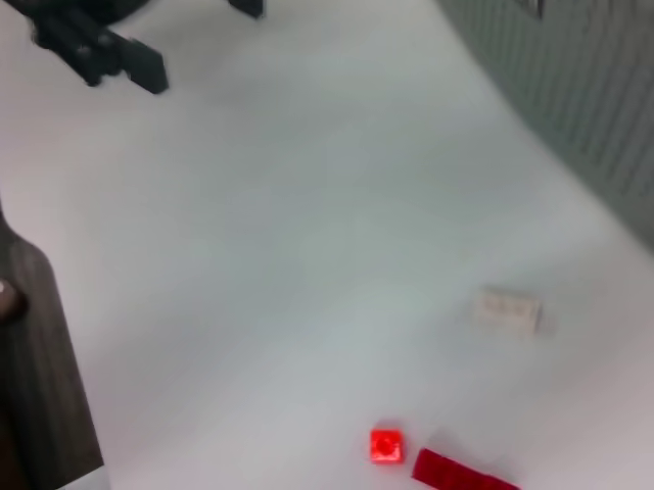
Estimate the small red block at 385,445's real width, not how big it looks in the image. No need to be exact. It measures about 2 cm.
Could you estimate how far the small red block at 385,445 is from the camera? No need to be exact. Depth: 33 cm.
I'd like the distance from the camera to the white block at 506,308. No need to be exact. The camera is 35 cm from the white block at 506,308.
